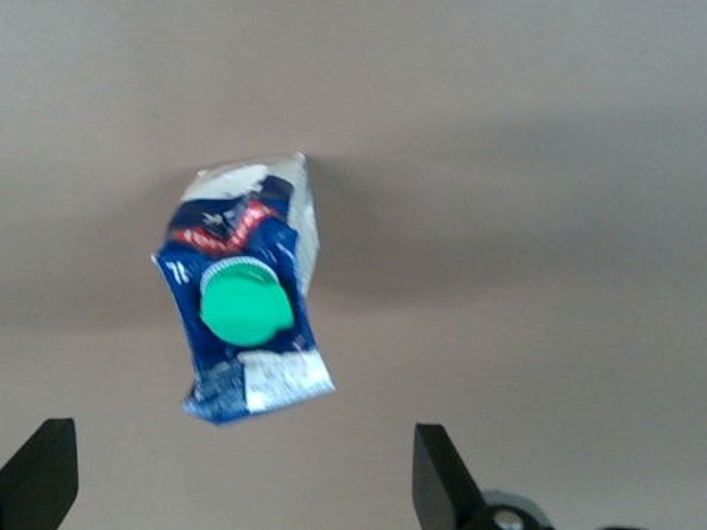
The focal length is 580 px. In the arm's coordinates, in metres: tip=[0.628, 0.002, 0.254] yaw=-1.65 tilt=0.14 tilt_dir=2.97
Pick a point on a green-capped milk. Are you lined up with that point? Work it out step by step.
Green-capped milk: pixel (243, 307)
Going straight down, the gripper lands at: (261, 340)
Gap right in the image ≈ -0.006 m
Gap up in the image ≈ 0.015 m
Image right, in the arm's axes = (cos(yaw), sin(yaw)) = (cos(-1.65), sin(-1.65)) = (-0.079, -0.997)
Image up, in the arm's axes = (-sin(yaw), cos(yaw)) = (0.997, -0.079)
Move = gap right * image right + gap up * image up = -0.006 * (-0.079, -0.997) + 0.015 * (0.997, -0.079) = (0.015, 0.005) m
New position = tip + move = (0.628, 0.002) + (0.015, 0.005) = (0.643, 0.007) m
Length of the move = sqrt(0.015^2 + 0.005^2) = 0.016 m
Lined up (within 0.02 m)? 0.016 < 0.02, so yes
